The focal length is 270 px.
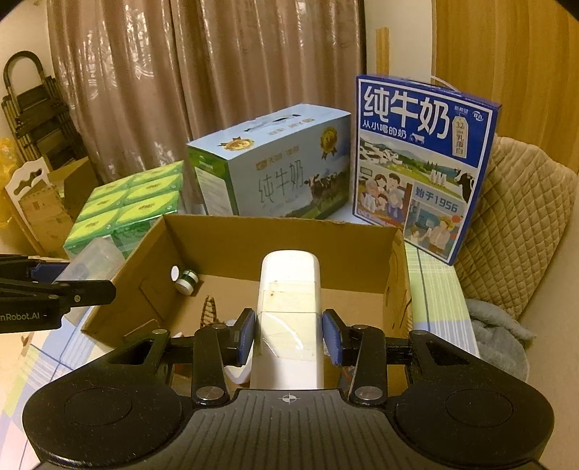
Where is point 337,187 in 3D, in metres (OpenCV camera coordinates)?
(0.094, -0.122, 0.514)

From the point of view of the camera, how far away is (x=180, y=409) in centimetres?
4.9

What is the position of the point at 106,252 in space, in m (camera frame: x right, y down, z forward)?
(-0.144, 0.002, 0.179)

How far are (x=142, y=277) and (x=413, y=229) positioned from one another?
1.433ft

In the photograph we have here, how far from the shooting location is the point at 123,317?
0.291 meters

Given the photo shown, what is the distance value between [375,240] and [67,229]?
1.209 m

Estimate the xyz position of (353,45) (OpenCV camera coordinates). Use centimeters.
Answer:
(28.1, -90.1, 91.2)

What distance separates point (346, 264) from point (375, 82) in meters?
0.278

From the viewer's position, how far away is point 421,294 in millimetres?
380

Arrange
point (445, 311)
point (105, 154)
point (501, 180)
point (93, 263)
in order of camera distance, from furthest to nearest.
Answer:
1. point (105, 154)
2. point (501, 180)
3. point (445, 311)
4. point (93, 263)

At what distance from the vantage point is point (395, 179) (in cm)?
41.3

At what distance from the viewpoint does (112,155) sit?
1.392m

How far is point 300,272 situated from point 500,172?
19.52 inches

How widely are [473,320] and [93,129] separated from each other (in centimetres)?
209.6

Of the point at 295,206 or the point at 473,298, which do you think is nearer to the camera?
the point at 295,206

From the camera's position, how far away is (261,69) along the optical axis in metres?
1.040

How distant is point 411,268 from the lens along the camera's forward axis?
420 millimetres

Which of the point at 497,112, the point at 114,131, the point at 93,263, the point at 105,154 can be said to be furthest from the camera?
the point at 105,154

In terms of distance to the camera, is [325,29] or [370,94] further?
[325,29]

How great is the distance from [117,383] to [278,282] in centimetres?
10.9

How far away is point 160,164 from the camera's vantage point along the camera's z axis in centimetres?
144.2

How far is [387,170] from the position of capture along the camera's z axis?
1.363 ft

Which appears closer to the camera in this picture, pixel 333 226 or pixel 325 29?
pixel 333 226
